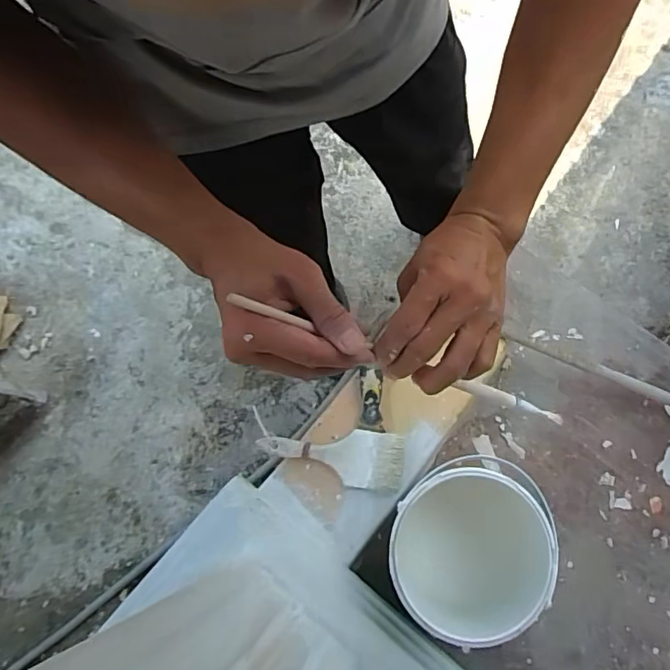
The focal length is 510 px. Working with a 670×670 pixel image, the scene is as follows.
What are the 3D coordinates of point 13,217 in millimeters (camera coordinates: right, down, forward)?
(-831, -313, 1508)

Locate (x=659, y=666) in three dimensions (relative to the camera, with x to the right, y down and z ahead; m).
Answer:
(0.453, 0.462, 0.652)

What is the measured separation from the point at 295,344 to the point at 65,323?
1.25 m

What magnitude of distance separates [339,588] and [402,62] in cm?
61.6

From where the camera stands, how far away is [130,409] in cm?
130.4

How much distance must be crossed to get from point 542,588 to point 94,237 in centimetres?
135.8

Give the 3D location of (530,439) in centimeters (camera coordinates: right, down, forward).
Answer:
(30.4, 16.0, 74.6)

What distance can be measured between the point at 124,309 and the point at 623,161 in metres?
1.34

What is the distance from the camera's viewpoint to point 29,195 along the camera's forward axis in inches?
59.65

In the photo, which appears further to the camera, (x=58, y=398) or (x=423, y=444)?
(x=58, y=398)

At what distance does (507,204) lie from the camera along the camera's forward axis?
0.35 metres

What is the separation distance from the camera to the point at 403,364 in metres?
0.34

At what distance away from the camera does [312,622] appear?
2.039ft

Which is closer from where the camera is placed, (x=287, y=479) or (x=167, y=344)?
(x=287, y=479)

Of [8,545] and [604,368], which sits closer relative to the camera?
[604,368]

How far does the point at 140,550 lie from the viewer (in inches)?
48.00

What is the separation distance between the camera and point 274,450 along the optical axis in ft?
2.32

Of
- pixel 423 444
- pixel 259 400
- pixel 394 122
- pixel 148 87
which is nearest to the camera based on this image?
pixel 148 87

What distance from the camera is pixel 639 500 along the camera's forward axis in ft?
2.30

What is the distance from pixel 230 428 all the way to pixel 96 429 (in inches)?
12.54

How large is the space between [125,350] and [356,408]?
2.716 ft

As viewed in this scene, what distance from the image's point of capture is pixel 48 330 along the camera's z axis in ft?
4.59

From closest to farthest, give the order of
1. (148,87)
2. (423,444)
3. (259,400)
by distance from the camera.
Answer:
(148,87), (423,444), (259,400)
